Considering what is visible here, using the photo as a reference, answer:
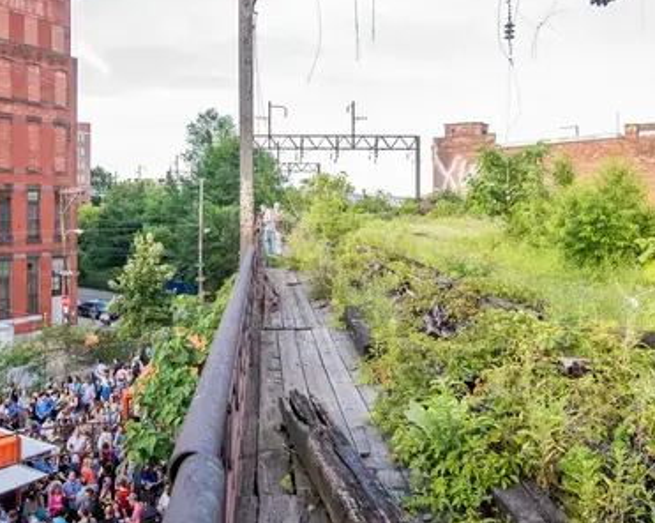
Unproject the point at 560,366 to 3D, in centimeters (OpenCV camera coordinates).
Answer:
(136, 61, 427)

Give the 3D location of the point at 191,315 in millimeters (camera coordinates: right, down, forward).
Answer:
(-1666, 654, 8099)

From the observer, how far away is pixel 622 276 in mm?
8532

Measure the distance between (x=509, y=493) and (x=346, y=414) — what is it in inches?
72.8

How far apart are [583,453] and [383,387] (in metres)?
1.93

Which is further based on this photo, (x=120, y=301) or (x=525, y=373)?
(x=120, y=301)

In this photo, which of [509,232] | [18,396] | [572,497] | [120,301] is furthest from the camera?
[120,301]

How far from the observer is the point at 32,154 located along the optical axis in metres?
33.5

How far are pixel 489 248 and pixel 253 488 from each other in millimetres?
8893

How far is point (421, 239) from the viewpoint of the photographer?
12.7 metres

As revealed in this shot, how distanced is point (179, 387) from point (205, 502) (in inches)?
181

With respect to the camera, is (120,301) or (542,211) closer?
(542,211)

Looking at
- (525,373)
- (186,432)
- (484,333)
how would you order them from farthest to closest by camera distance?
1. (484,333)
2. (525,373)
3. (186,432)

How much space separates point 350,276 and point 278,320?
1229 mm

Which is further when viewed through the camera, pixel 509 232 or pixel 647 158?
pixel 647 158

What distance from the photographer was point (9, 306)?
32.5 meters

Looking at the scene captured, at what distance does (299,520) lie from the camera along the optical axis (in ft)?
11.1

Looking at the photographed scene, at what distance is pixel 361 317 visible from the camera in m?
7.24

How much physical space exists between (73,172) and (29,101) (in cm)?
480

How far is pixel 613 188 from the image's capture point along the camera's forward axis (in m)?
10.1

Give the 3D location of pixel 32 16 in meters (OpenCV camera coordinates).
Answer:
(-15.67, -13.01, 33.30)

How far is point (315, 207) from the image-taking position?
13937mm

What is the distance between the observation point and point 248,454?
402cm
